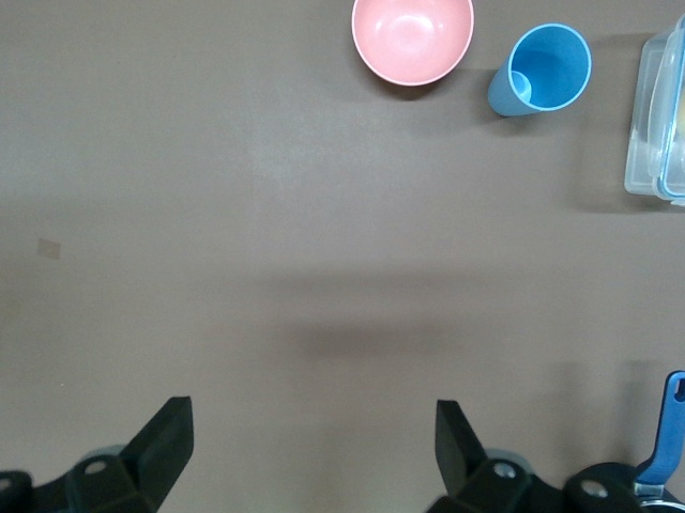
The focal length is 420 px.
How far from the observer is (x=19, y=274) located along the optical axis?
1.829ft

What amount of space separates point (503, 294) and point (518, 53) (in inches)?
11.64

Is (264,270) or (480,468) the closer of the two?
(480,468)

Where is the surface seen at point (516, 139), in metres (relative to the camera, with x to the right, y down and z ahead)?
(0.219, -0.152, 0.527)

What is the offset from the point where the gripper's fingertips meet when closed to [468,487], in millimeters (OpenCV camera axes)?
(40, -4, -65)

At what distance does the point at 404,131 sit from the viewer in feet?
1.727

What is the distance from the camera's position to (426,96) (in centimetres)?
52.0

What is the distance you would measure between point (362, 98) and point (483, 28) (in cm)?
17.2

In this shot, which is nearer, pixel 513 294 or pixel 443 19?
pixel 443 19

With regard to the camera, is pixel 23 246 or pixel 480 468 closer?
pixel 480 468

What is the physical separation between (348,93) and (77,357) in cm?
51.7

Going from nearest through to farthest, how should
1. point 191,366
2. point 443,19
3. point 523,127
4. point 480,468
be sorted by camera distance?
1. point 480,468
2. point 443,19
3. point 523,127
4. point 191,366

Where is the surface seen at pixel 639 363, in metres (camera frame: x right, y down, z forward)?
(0.410, 0.148, 0.571)

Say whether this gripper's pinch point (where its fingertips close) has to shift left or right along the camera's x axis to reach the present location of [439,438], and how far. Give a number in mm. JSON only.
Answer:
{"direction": "right", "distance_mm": 43}

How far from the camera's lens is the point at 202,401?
0.583m

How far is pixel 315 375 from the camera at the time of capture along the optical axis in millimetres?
575

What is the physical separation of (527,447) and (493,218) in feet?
1.099

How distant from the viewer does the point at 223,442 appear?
592 mm

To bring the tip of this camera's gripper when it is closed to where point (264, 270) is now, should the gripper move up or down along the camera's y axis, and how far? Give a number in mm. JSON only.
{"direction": "up", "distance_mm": 43}

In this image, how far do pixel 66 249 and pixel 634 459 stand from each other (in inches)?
33.41

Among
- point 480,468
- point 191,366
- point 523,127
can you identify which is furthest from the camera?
point 191,366

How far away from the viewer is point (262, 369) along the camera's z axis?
57.5 centimetres

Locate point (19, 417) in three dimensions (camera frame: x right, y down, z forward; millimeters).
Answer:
(-467, 229, 589)

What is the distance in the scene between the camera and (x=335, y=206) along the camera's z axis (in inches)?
21.27

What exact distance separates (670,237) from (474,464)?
0.593 m

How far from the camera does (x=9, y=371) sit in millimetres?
579

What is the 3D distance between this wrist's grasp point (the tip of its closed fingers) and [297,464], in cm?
49.9
